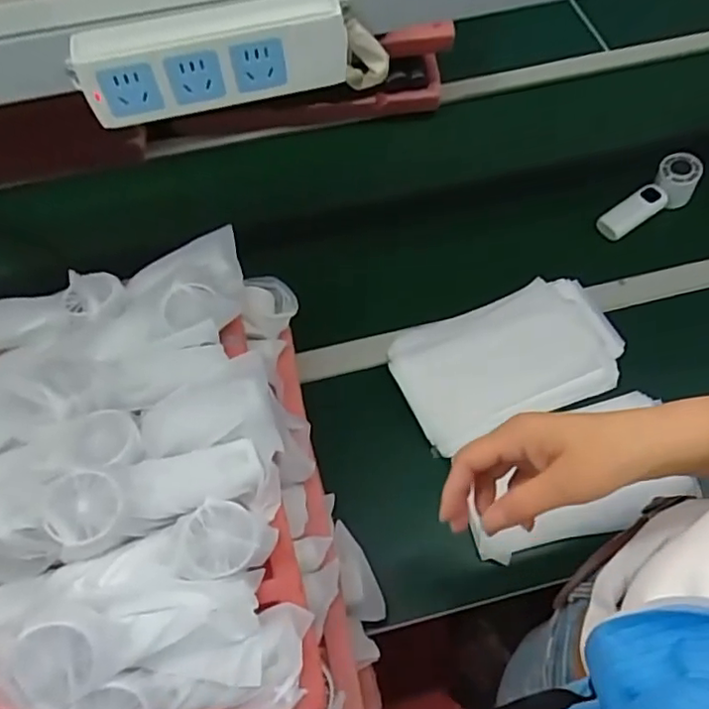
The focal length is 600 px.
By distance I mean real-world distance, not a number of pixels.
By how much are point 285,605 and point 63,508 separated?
6.89 inches

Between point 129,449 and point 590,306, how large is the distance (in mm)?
590

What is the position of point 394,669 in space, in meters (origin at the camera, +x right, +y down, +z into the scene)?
(0.067, 0.534, 1.005)

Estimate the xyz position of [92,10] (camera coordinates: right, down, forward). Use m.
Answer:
(-0.159, -0.209, 0.371)

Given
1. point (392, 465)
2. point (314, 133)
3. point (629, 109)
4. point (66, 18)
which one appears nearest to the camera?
point (66, 18)

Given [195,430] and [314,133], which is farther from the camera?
[314,133]

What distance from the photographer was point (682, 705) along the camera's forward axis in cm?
17.8

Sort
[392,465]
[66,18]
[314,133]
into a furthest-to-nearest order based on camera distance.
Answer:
[314,133]
[392,465]
[66,18]

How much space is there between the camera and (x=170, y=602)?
1.351 feet

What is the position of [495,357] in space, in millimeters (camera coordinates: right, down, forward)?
(169, 4, 722)

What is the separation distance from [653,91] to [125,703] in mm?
1230

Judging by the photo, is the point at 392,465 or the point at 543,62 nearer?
the point at 392,465

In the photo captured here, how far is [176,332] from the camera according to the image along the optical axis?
0.524 meters

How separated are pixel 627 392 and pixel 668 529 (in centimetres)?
30.0

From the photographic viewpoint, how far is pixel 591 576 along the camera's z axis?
0.476 m

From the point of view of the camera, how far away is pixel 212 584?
426 millimetres

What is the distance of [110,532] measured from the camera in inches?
16.87

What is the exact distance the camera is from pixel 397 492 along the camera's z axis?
67.0 cm

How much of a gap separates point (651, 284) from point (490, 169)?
0.411 m

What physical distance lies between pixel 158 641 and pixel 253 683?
2.92 inches

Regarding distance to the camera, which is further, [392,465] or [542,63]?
[542,63]

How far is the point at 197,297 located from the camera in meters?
0.521

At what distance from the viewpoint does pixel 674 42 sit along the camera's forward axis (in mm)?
1086
